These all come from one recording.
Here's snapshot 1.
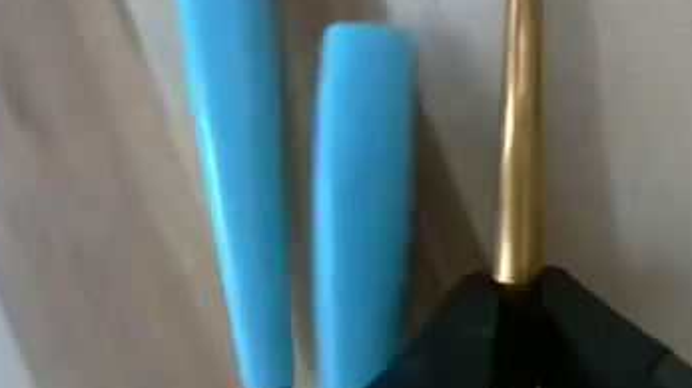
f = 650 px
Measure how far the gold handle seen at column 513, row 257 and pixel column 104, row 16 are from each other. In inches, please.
3.0
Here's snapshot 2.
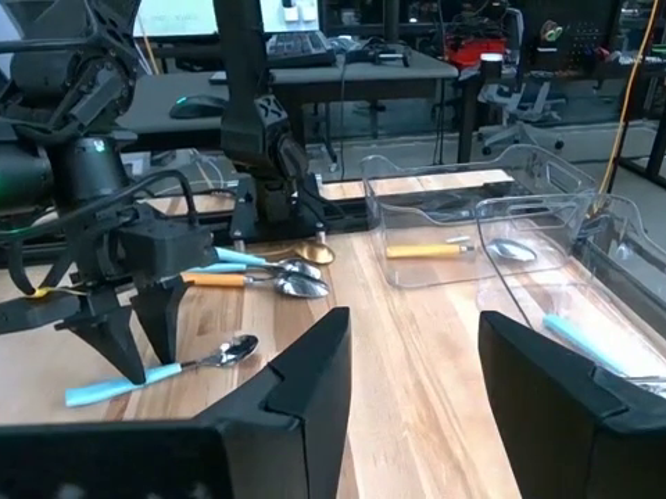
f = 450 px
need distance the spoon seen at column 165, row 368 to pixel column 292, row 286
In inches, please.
6.1
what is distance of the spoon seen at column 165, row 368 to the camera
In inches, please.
16.4
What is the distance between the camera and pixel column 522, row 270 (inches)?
20.3
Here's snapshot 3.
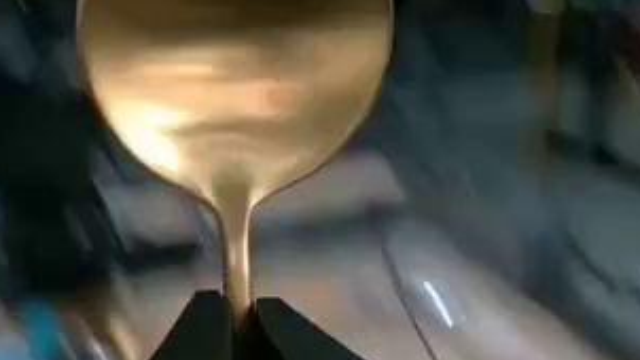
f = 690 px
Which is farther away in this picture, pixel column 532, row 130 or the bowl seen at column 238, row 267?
pixel column 532, row 130
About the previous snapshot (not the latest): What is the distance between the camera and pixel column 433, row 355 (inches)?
16.2
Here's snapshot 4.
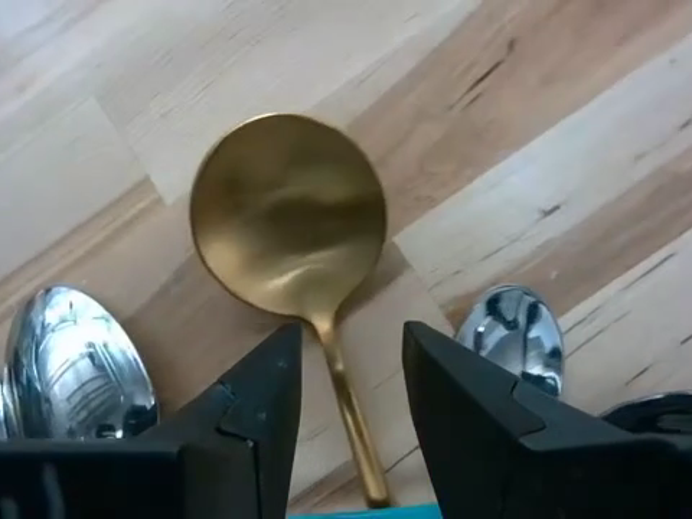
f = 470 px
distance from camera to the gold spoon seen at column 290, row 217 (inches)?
4.7
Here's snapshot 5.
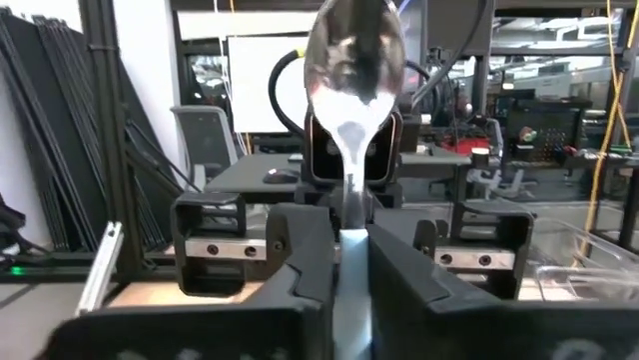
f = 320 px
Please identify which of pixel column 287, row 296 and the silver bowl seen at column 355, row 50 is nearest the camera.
pixel column 287, row 296
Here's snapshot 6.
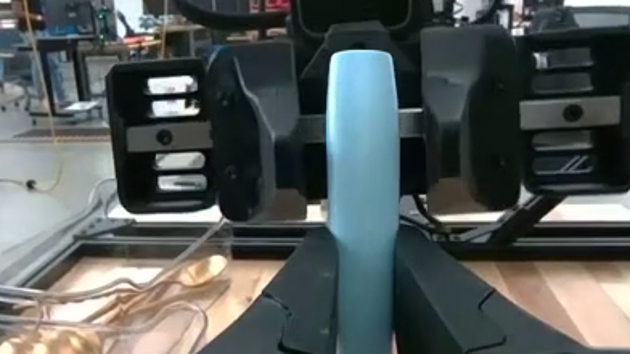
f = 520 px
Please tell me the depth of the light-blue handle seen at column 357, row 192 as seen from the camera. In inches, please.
3.9
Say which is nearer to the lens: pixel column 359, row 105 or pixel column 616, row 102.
pixel column 359, row 105
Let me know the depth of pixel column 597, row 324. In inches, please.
19.2
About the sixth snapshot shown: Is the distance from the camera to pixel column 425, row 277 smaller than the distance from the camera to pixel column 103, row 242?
yes
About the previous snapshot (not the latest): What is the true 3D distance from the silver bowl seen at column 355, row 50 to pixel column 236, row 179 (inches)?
37.7
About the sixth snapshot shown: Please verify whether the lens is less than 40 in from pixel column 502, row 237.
yes
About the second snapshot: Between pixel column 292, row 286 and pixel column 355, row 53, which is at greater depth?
pixel column 355, row 53
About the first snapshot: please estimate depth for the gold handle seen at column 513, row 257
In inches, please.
3.8
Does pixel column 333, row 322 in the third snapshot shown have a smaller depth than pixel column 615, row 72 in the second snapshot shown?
yes
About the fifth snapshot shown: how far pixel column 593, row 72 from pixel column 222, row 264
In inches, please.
175.2
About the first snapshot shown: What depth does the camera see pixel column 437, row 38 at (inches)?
3.9
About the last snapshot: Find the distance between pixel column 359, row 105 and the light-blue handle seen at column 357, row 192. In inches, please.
0.7
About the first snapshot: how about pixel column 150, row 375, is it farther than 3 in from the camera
yes
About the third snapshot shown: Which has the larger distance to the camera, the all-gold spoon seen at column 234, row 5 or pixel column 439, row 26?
pixel column 439, row 26
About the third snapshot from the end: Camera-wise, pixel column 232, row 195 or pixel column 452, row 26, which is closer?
pixel column 232, row 195
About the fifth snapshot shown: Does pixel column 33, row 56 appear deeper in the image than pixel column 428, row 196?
no
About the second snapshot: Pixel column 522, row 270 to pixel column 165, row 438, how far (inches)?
21.1
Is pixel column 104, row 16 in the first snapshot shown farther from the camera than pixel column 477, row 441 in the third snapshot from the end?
yes
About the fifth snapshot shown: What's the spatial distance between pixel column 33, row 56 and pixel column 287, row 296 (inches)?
117.2
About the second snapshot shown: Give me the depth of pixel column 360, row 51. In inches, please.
41.2
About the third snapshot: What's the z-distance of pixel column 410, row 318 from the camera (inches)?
21.5
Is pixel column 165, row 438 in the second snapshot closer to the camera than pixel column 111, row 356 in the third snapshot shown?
yes
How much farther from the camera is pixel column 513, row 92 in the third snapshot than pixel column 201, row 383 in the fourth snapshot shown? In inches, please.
136.4
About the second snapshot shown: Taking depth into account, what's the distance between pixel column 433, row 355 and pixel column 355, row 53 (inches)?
33.2
